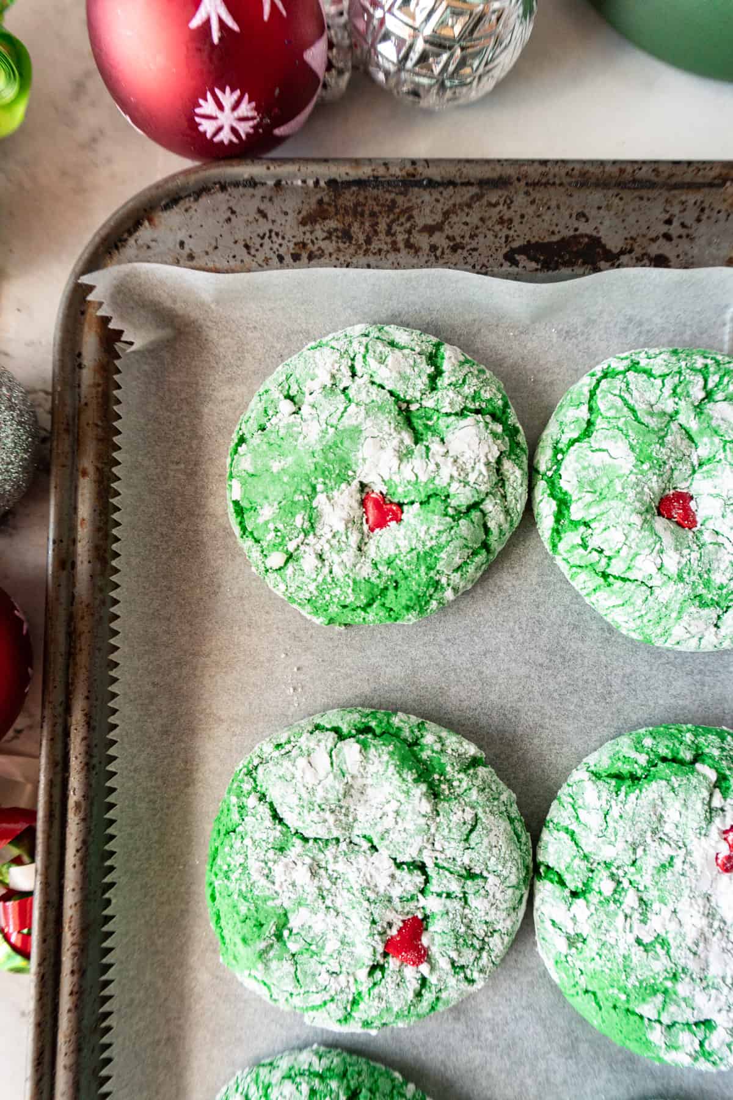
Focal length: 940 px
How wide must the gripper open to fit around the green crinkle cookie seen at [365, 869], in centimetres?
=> 7.5 centimeters
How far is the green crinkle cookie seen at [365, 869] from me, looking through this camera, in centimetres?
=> 21.4 centimeters
